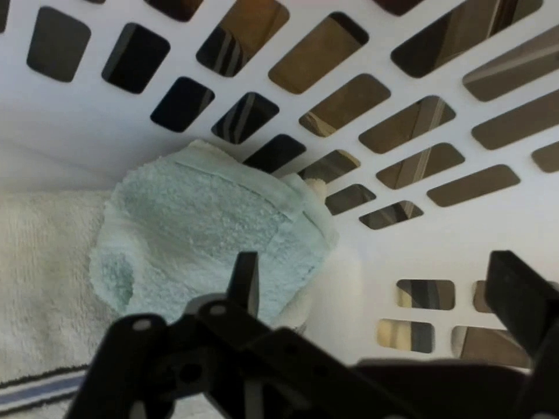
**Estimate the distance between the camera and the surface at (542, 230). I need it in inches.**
10.2

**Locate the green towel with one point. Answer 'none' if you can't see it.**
(210, 215)

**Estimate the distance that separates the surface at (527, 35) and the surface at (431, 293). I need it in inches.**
8.0

